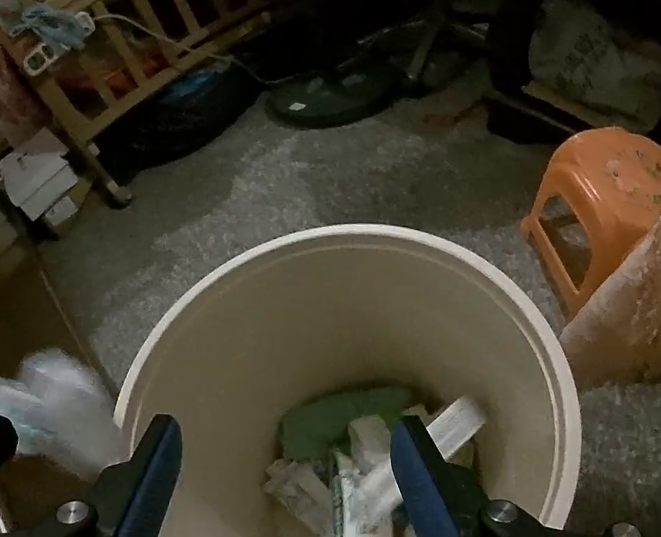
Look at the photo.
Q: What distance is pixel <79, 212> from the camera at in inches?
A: 41.6
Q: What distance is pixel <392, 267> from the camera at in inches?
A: 11.9
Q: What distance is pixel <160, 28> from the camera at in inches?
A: 34.2
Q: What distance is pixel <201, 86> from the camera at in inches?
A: 39.2
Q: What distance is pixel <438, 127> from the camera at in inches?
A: 36.5
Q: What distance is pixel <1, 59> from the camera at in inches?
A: 38.8
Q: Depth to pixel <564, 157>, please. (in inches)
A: 21.8
